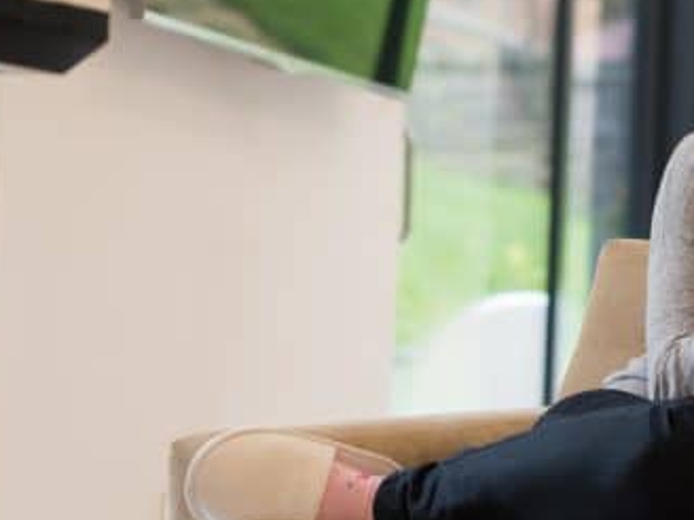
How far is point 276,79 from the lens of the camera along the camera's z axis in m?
3.88

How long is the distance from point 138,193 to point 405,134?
127 cm

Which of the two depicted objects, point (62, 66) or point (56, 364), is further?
point (56, 364)

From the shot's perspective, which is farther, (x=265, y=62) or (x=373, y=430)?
(x=265, y=62)

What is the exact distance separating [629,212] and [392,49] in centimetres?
291

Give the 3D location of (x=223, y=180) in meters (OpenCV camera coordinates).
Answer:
(-0.20, -0.13, 3.68)

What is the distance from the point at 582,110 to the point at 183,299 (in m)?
3.01

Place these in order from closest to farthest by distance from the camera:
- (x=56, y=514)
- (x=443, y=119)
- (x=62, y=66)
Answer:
(x=62, y=66), (x=56, y=514), (x=443, y=119)

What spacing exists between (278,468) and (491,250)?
3208mm

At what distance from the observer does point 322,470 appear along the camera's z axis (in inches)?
90.9

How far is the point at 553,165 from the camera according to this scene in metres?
5.79

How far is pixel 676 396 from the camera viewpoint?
238 centimetres

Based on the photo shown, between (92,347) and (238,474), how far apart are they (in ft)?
3.34

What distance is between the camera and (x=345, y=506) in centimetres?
230

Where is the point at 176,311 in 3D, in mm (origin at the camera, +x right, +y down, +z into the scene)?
(-265, 81, 3521)

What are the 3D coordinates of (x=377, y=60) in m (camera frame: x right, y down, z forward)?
(0.05, -0.36, 4.07)

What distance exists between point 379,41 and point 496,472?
195 centimetres

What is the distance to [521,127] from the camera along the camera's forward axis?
18.4 ft

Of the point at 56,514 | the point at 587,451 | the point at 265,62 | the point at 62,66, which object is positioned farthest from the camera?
the point at 265,62

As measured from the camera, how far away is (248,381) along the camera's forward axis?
382 cm

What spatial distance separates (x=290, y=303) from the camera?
13.0 ft

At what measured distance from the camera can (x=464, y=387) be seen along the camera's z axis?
530 cm

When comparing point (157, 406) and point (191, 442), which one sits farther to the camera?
point (157, 406)
